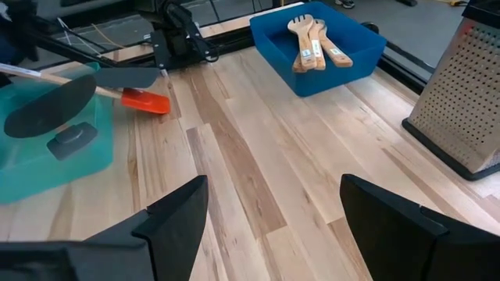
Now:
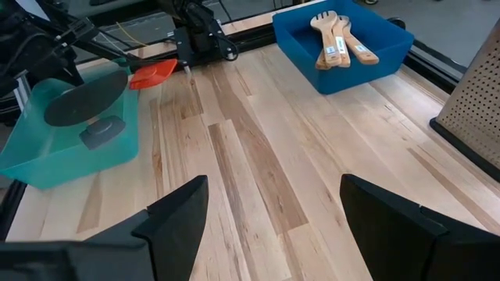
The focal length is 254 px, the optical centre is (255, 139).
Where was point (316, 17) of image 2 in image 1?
[293, 20]
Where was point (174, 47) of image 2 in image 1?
[151, 49]
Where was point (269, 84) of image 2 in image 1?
[248, 87]
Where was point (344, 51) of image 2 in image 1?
[319, 55]
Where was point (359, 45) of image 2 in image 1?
[334, 48]
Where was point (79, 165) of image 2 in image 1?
[48, 174]
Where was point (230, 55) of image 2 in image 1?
[208, 58]
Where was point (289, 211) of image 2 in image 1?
[268, 214]
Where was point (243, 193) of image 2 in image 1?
[221, 198]
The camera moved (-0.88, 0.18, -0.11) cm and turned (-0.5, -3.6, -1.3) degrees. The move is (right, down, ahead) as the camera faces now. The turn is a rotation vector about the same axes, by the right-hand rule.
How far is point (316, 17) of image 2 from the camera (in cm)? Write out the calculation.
In image 1: (293, 20)
Lens distortion: small
Without the rotation = (293, 20) rotated by (0.5, 3.6, 1.3) degrees = (312, 17)
Parallax in x = 312 - 316 = -4 px, too small to triangulate
Depth by eye ≈ 61.0 cm
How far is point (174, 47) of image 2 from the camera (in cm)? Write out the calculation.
In image 1: (151, 49)
Lens distortion: small
Without the rotation = (151, 49) rotated by (0.5, 3.6, 1.3) degrees = (171, 46)
Parallax in x = 171 - 174 = -3 px, too small to triangulate
Depth by eye ≈ 69.0 cm
